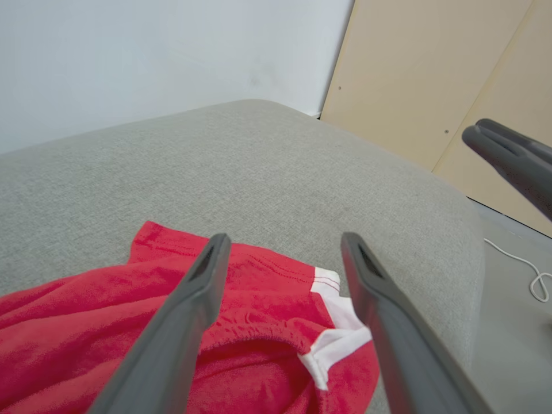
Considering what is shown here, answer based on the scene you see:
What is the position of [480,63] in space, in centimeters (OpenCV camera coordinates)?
(60.8, -42.7, 80.5)

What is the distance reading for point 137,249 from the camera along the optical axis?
0.596 ft

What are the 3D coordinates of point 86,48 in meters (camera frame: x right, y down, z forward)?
(-0.330, -0.277, 0.472)

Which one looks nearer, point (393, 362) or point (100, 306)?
point (393, 362)

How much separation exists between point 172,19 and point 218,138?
0.382 m

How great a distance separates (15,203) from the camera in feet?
0.691

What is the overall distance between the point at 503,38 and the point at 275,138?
81.5 centimetres

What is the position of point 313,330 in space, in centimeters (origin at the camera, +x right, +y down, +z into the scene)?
(2.0, 6.8, 15.7)

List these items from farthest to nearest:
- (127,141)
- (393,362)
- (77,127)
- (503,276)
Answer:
(503,276), (77,127), (127,141), (393,362)

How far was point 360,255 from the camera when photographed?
87mm

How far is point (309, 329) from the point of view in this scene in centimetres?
15.7

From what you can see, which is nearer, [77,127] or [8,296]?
[8,296]

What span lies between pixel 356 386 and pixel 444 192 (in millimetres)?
336

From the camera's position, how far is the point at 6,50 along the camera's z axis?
0.390 metres

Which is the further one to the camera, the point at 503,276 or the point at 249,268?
the point at 503,276

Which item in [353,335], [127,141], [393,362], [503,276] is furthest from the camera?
[503,276]

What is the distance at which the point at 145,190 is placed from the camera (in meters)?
0.250

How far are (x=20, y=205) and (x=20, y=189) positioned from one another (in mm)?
26

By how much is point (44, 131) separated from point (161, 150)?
345 millimetres

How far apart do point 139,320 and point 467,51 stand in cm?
106.9

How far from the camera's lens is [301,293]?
0.186 m

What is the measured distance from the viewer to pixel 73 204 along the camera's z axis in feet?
0.720

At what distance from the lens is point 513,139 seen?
0.130 m
